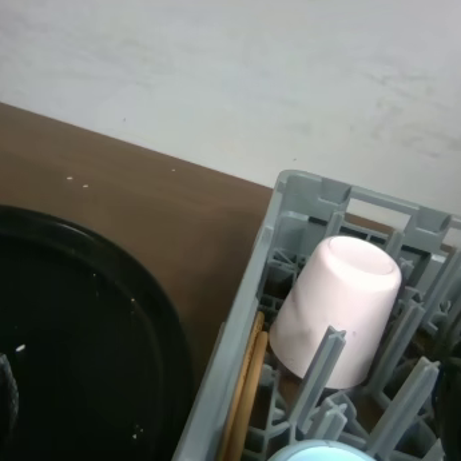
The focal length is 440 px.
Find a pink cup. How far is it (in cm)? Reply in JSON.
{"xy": [342, 295], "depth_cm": 26.8}
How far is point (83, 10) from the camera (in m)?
0.610
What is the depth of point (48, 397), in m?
0.270
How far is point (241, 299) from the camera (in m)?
0.235
